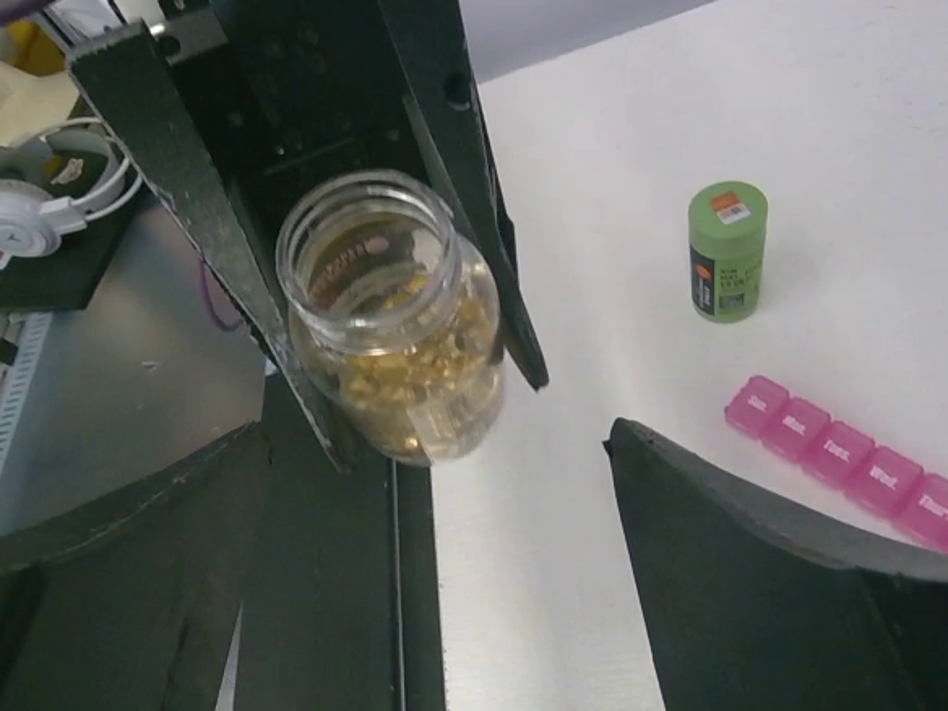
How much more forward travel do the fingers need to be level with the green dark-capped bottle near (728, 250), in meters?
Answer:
0.241m
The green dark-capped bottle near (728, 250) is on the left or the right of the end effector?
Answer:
right
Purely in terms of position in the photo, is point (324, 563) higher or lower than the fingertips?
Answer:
lower
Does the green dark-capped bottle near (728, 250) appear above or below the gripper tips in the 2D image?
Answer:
above
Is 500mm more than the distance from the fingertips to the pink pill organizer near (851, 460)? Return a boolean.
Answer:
true
